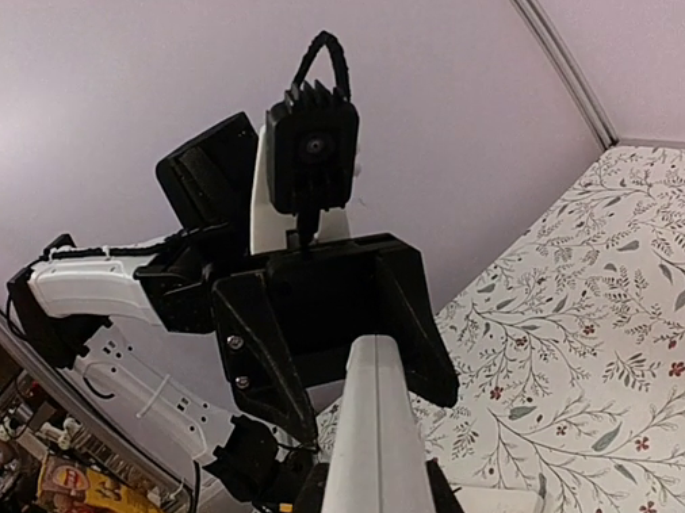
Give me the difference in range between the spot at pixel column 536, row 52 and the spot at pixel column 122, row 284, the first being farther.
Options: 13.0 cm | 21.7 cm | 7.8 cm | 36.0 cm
36.0 cm
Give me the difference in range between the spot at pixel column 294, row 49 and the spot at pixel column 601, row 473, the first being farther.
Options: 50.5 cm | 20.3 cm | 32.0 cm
32.0 cm
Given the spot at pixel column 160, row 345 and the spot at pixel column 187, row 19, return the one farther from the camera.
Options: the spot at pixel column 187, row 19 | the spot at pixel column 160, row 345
the spot at pixel column 160, row 345
